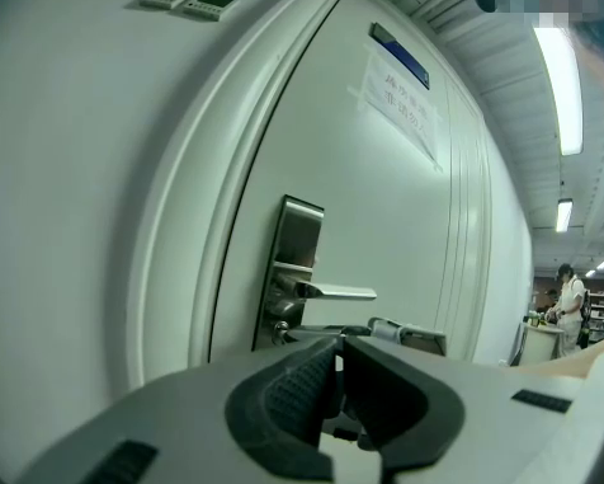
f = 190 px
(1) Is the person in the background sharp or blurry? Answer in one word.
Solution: Blurry
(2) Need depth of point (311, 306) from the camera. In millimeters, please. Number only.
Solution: 304
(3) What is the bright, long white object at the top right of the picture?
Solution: It is a ceiling light.
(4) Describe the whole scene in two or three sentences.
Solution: A dark gripper on a grey mount is in front of a pale door that has a metal handle and a paper notice taped to it. To the right, the room stretches back under long ceiling lights, and a person in light clothing stands near a table in the distance.
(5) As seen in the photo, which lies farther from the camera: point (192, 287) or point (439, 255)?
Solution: point (439, 255)
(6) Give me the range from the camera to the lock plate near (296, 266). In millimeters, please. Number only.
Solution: 283
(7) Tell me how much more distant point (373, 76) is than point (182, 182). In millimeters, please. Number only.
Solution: 147
